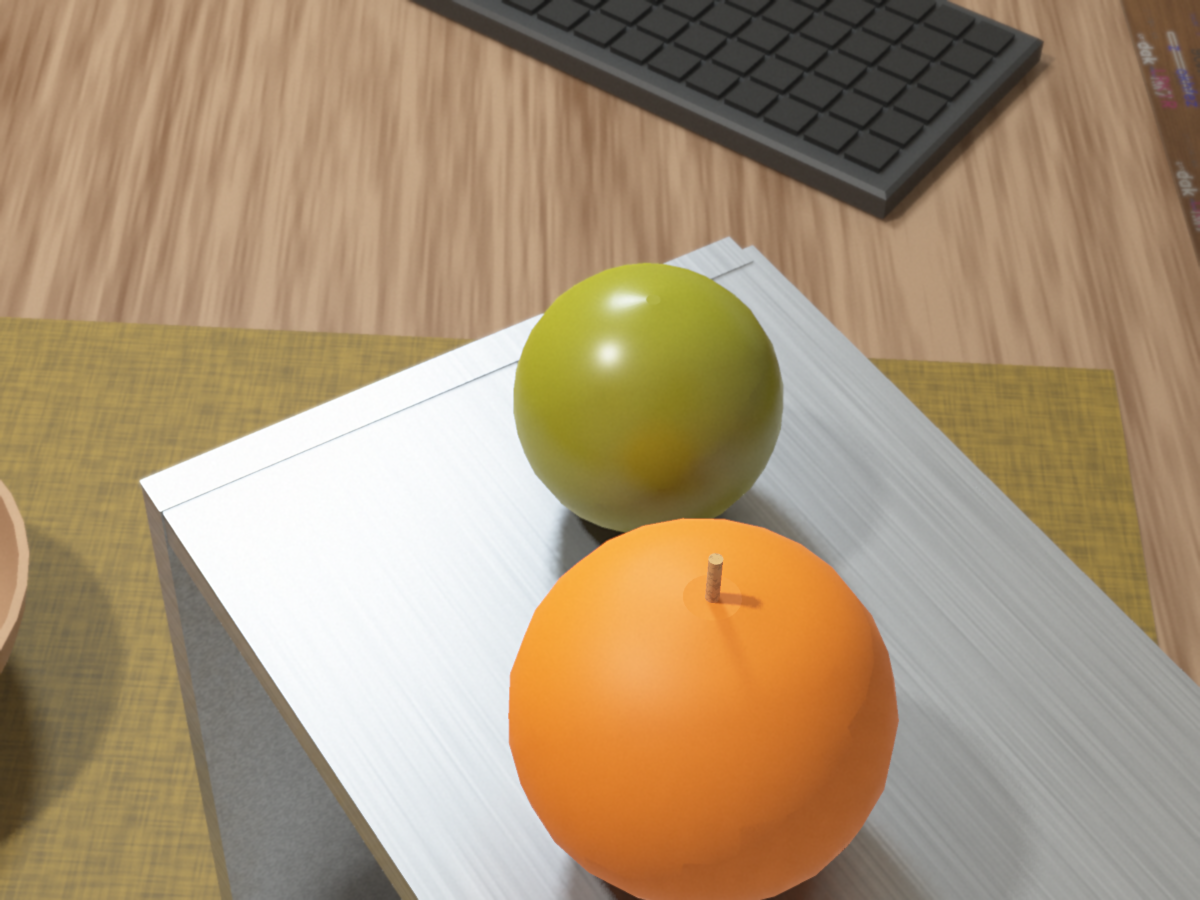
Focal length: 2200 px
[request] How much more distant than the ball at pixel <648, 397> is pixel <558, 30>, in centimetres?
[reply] 49.1
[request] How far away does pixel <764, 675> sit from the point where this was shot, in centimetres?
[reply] 36.9
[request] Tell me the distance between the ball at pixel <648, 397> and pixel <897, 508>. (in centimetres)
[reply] 7.6
